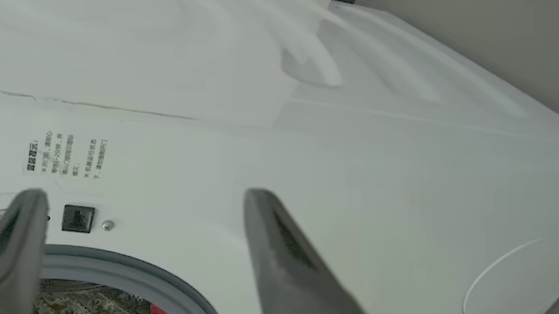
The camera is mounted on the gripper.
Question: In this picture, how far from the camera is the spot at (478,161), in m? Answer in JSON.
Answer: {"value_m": 0.406}

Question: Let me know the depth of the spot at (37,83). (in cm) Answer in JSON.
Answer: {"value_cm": 27.7}

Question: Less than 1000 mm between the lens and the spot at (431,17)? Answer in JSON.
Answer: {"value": true}

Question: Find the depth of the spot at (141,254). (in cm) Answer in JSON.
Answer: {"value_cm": 37.5}

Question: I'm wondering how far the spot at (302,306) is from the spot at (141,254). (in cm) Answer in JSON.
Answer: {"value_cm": 31.4}

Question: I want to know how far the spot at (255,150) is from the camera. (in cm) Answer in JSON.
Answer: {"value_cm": 32.9}

